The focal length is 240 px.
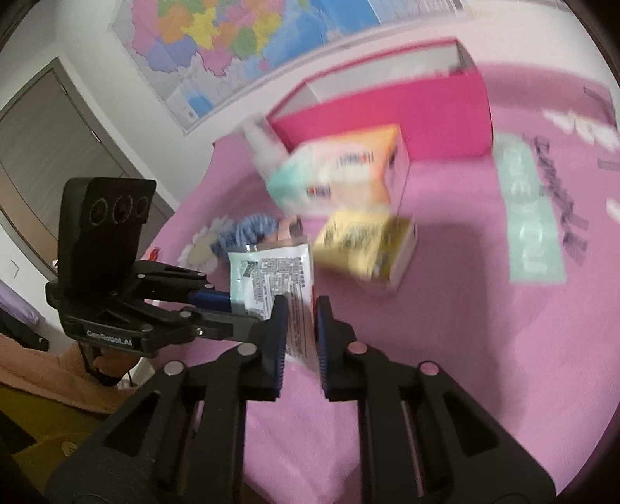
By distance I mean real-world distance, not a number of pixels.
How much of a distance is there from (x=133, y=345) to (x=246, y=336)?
0.068 m

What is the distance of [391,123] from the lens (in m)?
0.205

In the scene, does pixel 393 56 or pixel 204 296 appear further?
pixel 393 56

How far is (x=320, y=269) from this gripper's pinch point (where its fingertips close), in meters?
0.078

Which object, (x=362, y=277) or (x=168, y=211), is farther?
(x=168, y=211)

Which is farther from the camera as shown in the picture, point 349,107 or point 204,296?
point 349,107

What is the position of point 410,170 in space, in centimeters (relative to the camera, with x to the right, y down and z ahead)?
(11.7, -7.8, 22.9)

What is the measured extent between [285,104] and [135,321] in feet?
1.173

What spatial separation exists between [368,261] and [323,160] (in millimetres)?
108

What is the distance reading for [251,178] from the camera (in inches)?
17.09

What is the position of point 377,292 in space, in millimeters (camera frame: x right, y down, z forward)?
(55, 35, 163)

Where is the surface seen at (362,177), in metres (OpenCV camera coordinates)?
(0.047, -0.051, 0.176)

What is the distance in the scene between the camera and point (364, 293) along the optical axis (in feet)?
0.553

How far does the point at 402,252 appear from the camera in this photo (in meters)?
0.152

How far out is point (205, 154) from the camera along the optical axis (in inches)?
33.32

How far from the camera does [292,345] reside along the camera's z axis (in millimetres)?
122

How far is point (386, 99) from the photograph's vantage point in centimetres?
18.5

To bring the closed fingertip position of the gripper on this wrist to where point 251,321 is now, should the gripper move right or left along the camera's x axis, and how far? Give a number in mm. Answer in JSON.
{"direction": "left", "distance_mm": 31}

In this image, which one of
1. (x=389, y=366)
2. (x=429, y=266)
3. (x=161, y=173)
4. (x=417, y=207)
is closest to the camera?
(x=389, y=366)

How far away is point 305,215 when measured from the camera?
25.6cm

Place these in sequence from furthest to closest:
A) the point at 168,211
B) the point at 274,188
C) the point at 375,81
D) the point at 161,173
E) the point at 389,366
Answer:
the point at 168,211 > the point at 161,173 > the point at 375,81 > the point at 274,188 > the point at 389,366

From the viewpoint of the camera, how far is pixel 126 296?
0.407 feet

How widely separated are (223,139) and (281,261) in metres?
0.668

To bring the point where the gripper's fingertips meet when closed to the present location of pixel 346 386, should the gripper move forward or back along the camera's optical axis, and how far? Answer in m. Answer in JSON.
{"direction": "back", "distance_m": 0.064}

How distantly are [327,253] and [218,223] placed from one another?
0.839ft

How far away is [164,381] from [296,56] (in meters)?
0.533

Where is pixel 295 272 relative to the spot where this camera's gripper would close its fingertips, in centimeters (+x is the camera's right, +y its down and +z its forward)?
(-0.5, -2.1, -0.2)
